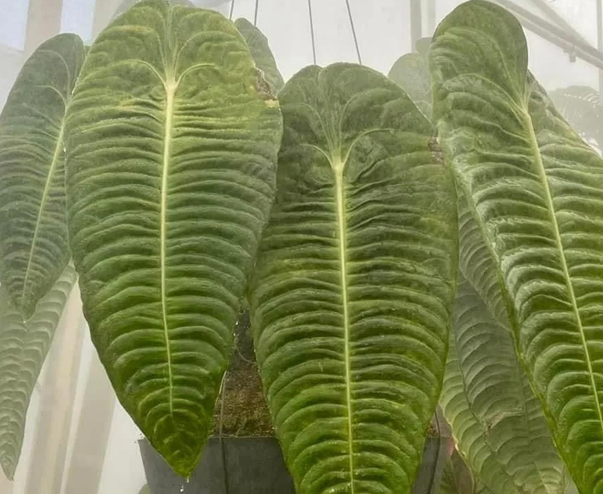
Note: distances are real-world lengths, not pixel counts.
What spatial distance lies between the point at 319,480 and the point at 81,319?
1.35 meters

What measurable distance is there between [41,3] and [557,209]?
4.39 feet

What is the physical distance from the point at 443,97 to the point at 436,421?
0.34 m

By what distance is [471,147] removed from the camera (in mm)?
527

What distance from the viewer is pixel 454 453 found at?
3.32ft

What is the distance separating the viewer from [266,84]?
1.88 ft

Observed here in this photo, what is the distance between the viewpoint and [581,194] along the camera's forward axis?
0.51m

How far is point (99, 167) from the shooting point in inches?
20.1

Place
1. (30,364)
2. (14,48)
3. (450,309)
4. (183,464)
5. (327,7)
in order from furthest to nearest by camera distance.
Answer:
(327,7) > (14,48) > (30,364) > (450,309) > (183,464)

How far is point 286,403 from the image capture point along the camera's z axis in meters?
0.46

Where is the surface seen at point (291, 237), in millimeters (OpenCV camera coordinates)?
(-6, -6, 535)

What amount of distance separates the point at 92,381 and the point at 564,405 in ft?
4.59

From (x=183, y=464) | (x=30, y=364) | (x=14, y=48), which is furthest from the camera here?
(x=14, y=48)

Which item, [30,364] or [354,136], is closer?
[354,136]

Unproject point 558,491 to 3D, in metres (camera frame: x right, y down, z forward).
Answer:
(0.24, 0.22, 0.69)

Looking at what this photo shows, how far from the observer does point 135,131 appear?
21.1 inches

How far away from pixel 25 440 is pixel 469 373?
1.11 m

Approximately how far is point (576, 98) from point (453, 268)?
176 cm

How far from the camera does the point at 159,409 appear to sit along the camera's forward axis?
0.43 meters

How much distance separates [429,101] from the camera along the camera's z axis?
0.80 m

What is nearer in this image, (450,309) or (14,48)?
(450,309)

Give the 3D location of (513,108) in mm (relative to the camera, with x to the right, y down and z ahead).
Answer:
(156, -102, 573)

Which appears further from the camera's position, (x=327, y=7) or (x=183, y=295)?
(x=327, y=7)
